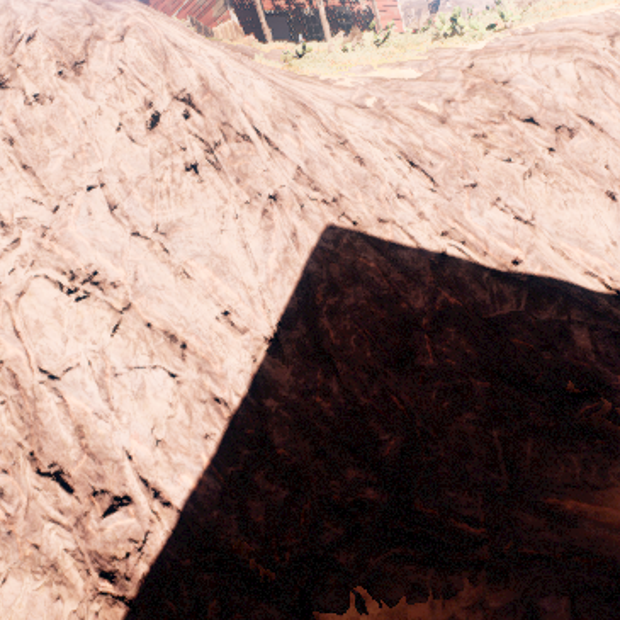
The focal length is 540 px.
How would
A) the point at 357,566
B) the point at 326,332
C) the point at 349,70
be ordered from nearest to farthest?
the point at 357,566 → the point at 326,332 → the point at 349,70

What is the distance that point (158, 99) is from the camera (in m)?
6.16

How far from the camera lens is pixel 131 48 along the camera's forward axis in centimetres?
638

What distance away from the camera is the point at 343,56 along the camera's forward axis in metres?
9.60

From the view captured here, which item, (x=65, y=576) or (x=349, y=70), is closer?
(x=65, y=576)

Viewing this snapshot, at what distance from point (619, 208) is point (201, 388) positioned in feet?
18.2

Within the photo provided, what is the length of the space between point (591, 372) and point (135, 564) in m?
4.53

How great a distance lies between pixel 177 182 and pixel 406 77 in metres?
4.34

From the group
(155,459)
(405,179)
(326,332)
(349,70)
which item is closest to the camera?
(155,459)

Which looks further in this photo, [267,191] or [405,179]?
[405,179]

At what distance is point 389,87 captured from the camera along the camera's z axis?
8029mm

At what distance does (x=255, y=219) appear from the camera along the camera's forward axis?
19.2 ft

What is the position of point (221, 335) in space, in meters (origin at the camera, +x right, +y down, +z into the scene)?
(-0.87, 0.25, 5.28)

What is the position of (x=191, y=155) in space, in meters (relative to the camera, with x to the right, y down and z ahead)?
(-1.31, -1.70, 5.98)

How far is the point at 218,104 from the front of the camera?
628 cm

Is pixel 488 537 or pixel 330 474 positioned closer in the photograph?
pixel 488 537

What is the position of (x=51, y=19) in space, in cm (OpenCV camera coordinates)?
(-311, -348, 651)

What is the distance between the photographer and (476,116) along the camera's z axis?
7370 millimetres

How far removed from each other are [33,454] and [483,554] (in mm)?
3665

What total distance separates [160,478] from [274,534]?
1.05m

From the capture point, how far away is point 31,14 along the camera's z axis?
6.53 metres

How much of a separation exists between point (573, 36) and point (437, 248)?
4.55 meters

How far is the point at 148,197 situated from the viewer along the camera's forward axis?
225 inches
